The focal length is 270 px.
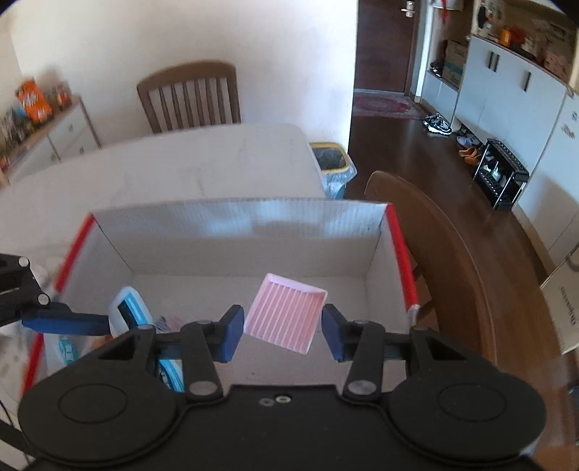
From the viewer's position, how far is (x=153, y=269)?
266 mm

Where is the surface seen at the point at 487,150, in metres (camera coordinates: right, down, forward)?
(1.306, -0.641, 1.303)

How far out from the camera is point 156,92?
0.872m

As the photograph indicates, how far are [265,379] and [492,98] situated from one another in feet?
6.716

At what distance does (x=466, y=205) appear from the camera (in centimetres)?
136.8

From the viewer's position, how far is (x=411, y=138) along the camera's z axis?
5.894ft

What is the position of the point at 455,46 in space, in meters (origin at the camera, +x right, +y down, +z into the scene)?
(1.341, -1.606, 1.363)

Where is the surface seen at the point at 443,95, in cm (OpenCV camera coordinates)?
(136.0, -132.2, 176.1)

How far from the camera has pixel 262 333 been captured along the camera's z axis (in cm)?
13.4

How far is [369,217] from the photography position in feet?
0.641

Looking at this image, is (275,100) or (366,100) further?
(366,100)

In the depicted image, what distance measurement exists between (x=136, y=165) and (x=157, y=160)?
4.5 cm

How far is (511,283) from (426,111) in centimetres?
181.0

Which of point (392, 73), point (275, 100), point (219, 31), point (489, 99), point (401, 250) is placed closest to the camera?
point (401, 250)

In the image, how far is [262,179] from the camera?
371 millimetres

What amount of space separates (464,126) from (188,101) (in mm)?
2055

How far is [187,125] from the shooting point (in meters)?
1.022

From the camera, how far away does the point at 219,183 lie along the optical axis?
36.8cm

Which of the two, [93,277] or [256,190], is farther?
[256,190]

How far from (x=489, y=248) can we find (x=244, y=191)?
143.6cm

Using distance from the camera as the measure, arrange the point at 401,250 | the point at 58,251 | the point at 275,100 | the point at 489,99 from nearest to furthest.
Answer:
the point at 401,250, the point at 58,251, the point at 275,100, the point at 489,99

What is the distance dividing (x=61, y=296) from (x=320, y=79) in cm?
110.5

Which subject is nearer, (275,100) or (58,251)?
(58,251)
